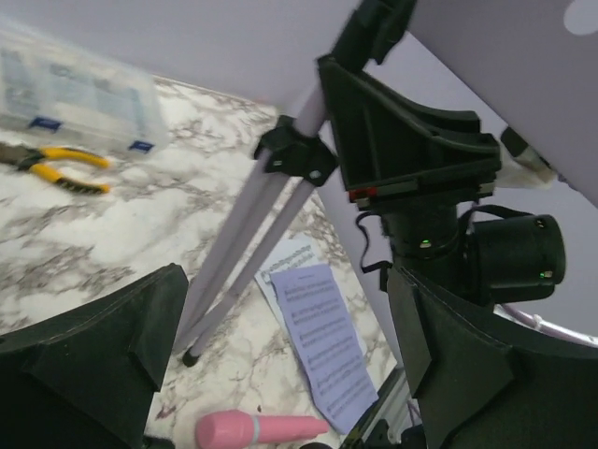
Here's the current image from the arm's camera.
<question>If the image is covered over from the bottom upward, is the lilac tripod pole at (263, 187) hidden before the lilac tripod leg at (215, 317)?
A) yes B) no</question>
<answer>B</answer>
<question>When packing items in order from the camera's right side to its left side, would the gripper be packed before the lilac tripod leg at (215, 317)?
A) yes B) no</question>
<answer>A</answer>
